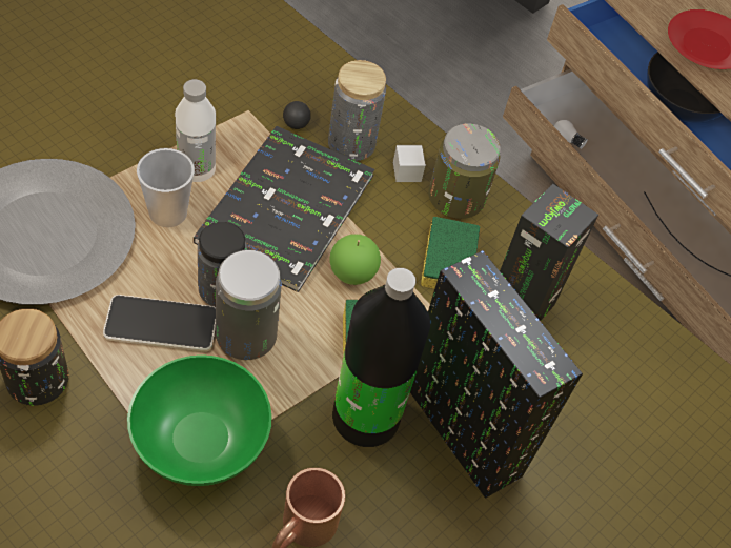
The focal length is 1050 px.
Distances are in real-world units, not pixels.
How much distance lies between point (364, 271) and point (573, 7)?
1.00m

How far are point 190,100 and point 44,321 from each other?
0.37 metres

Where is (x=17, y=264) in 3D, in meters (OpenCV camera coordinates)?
(-0.471, -0.013, 1.412)

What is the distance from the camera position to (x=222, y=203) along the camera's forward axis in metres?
1.50

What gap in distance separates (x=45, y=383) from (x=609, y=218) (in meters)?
1.28

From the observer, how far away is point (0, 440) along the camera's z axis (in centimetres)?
127.2

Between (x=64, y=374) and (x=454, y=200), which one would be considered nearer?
(x=64, y=374)

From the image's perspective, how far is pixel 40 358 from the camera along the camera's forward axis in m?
1.22

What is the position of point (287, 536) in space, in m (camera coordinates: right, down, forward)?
(-0.091, 0.308, 1.222)

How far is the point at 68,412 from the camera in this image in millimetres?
1304

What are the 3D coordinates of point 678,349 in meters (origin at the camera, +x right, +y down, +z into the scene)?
(0.436, 0.105, 1.468)

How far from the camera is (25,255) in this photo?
1422 mm

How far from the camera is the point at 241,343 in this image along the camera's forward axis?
1.33 m

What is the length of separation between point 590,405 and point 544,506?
0.543 feet

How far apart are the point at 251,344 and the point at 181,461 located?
0.17 meters

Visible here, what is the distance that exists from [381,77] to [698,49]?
0.87 metres

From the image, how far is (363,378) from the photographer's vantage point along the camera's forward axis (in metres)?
1.19

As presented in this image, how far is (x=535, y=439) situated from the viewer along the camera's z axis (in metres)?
1.22

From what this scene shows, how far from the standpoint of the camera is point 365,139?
155.4 centimetres
